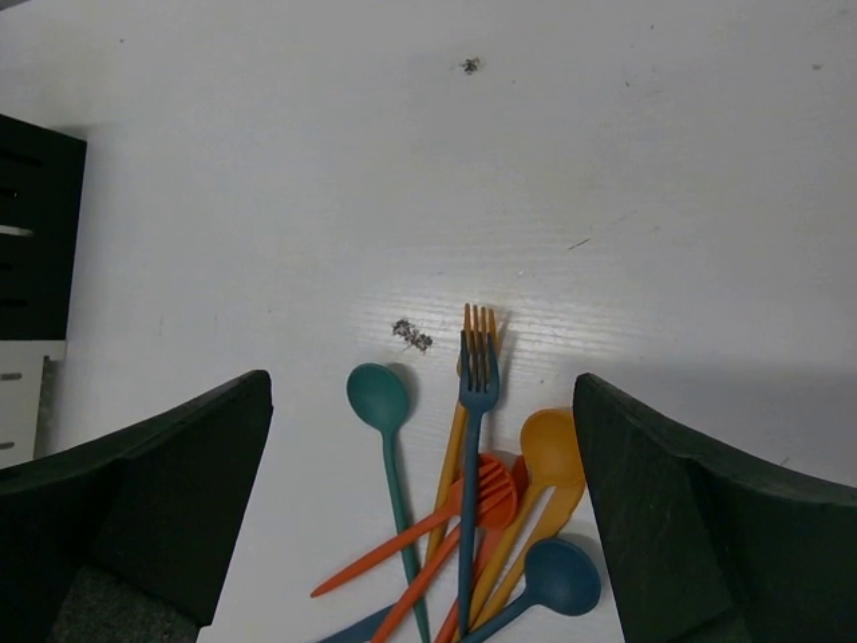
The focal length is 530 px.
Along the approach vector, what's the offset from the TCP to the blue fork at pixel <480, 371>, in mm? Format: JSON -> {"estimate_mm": 88}
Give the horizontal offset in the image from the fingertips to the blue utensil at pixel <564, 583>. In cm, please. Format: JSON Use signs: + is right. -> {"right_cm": 6.9}
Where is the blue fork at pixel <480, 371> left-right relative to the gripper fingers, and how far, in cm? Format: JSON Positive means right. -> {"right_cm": 2.8}
